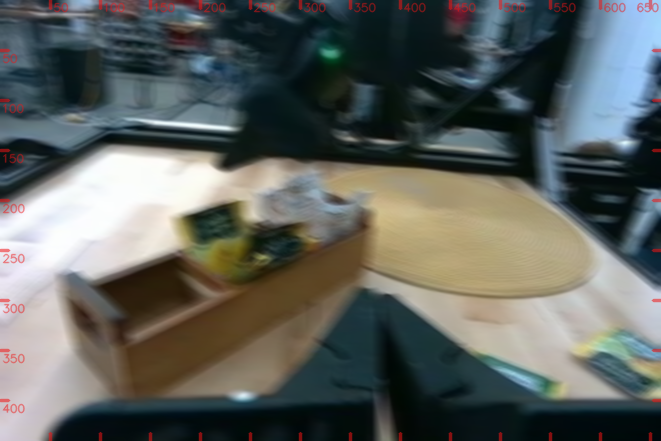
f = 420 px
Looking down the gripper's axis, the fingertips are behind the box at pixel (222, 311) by 13.8 centimetres.
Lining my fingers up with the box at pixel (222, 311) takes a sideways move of 8.7 centimetres left.
